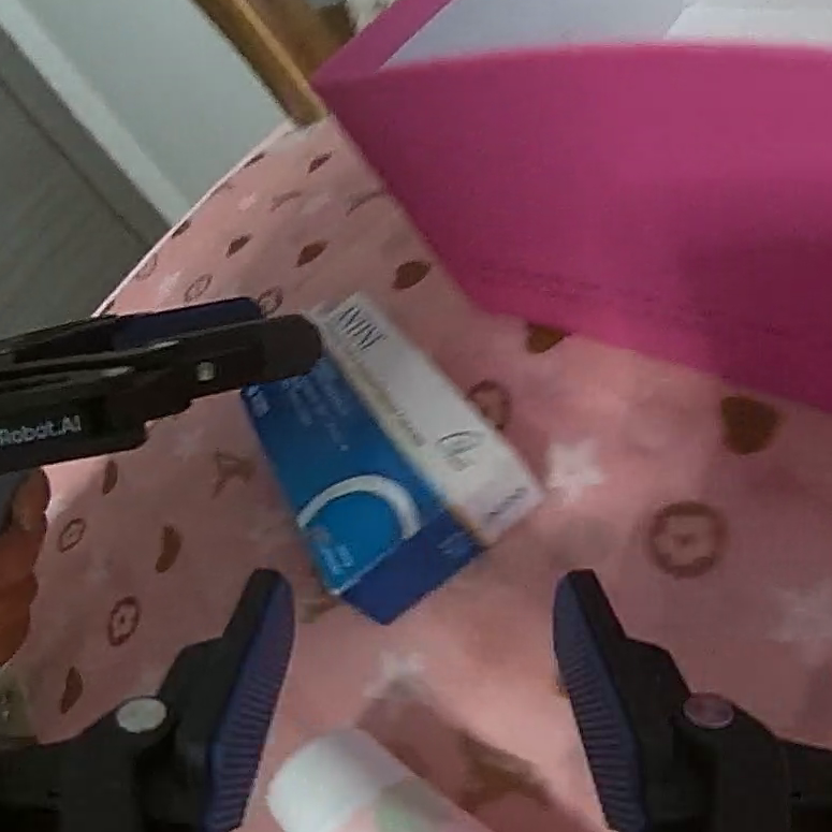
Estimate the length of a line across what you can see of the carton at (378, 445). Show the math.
True span ≈ 5.9 cm
Edge pixels: (294, 518), (452, 382)
Span in the image = √((452 - 294)² + (518 - 382)²) = 208 px
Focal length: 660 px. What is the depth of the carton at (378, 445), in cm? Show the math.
Depth = focal length × true span / span in the image = 660 × 5.9 / 208 = 18.7 cm
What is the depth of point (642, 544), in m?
0.16
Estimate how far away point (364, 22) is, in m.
0.46
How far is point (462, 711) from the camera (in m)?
0.15
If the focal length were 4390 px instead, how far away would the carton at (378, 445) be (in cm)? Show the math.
Depth = focal length × true span / span in the image = 4390 × 5.9 / 208 = 124.5 cm
